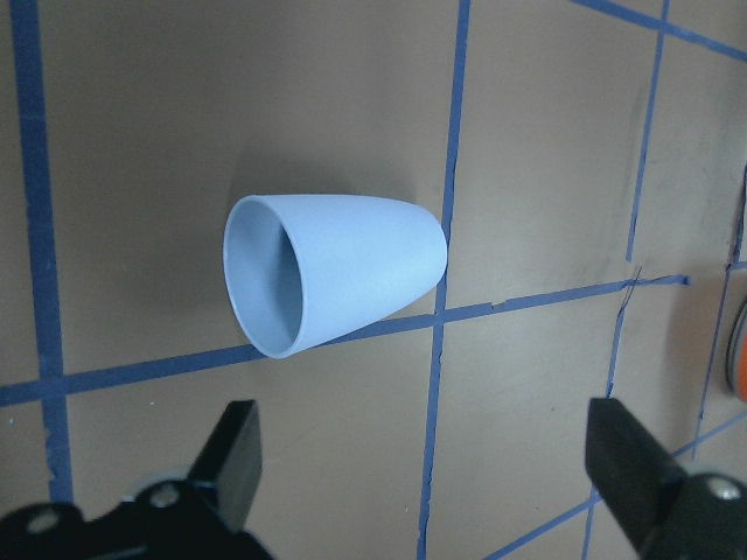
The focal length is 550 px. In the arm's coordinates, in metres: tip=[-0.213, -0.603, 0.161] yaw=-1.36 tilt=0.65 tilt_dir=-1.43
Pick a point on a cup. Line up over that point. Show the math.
Cup: pixel (320, 265)
Spot straight below the gripper: (226, 293)
Error right in the image ≈ 0.021 m
Error up in the image ≈ 0.023 m
Image right, in the arm's axes = (cos(yaw), sin(yaw)) = (cos(-1.36), sin(-1.36)) = (0.209, -0.978)
Image up, in the arm's axes = (-sin(yaw), cos(yaw)) = (0.978, 0.209)
Move = error right * image right + error up * image up = 0.021 * (0.209, -0.978) + 0.023 * (0.978, 0.209) = (0.027, -0.016) m
New position = tip + move = (-0.213, -0.603) + (0.027, -0.016) = (-0.186, -0.619) m
Distance to move = sqrt(0.027^2 + (-0.016)^2) = 0.031 m
Lined up already (within 0.02 m)? 0.031 >= 0.02, so no
